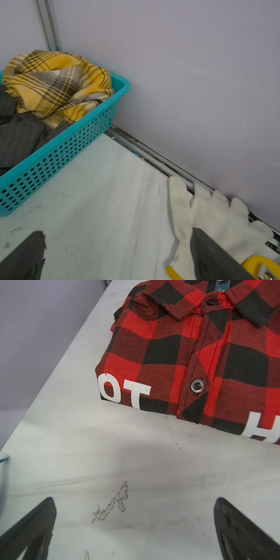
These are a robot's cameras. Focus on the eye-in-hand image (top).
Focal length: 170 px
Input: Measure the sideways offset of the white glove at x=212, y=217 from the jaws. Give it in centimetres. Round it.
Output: Something like 16 cm right.
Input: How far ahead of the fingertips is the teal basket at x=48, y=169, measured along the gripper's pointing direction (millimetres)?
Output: The teal basket at x=48, y=169 is 178 mm ahead.
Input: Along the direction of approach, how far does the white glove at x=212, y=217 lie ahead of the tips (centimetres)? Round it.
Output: That'd be 13 cm.
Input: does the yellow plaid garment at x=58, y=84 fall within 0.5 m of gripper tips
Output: Yes.
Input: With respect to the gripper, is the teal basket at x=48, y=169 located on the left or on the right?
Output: From what I can see, left.
